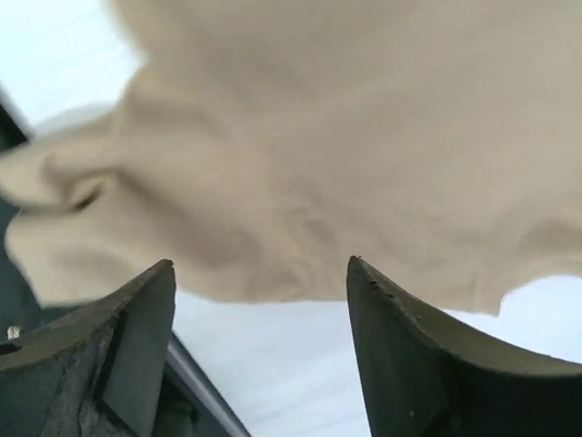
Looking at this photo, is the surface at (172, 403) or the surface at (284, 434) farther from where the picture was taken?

The surface at (284, 434).

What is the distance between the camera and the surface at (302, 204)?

9.9 inches.

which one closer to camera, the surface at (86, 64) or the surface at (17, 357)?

The surface at (17, 357).

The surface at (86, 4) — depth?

6.9 inches.

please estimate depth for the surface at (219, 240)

10.2 inches.

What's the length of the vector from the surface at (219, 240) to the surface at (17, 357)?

7.5 inches.

